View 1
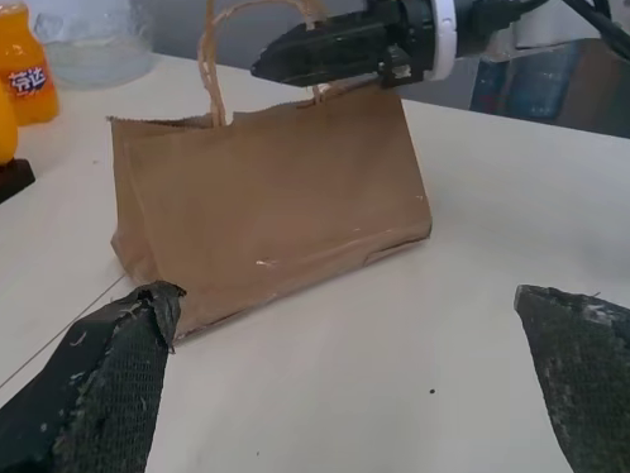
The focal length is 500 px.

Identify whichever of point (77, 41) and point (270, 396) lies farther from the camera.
Point (77, 41)
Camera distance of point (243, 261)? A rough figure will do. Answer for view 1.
Approximately 12 inches
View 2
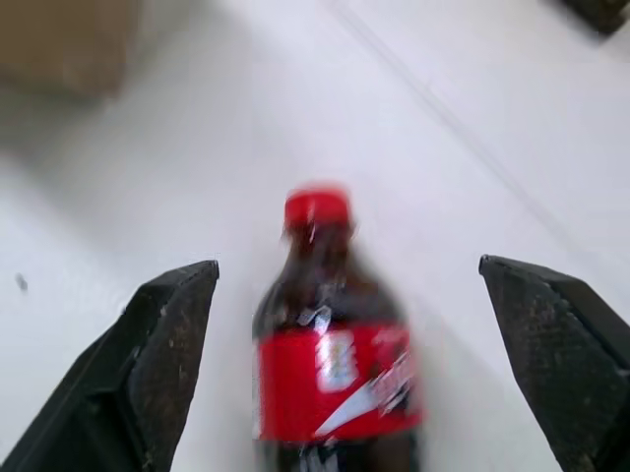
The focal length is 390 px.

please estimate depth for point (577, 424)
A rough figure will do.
Approximately 3 inches
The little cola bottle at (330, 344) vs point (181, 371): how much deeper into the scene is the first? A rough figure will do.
Approximately 2 inches
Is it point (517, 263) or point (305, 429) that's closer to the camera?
Point (517, 263)
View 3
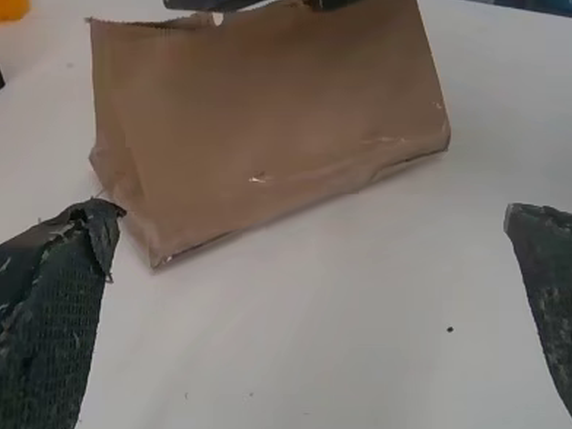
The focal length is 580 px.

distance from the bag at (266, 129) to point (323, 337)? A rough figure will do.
Approximately 4 inches
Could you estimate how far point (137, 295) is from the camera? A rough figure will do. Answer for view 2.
Approximately 3 inches
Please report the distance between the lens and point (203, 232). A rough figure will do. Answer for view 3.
Approximately 12 inches
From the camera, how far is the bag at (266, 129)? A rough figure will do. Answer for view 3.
Approximately 12 inches
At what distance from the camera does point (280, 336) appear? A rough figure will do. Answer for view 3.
Approximately 12 inches
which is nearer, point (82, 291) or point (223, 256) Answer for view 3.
Point (82, 291)
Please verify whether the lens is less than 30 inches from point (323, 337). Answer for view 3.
Yes
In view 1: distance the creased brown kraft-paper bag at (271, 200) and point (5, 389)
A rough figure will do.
Approximately 8 inches
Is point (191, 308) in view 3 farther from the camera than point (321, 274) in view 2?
Yes
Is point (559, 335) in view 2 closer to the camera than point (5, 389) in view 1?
Yes
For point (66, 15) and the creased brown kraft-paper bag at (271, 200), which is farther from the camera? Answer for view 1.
Point (66, 15)
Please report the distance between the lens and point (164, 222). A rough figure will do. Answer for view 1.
Approximately 11 inches
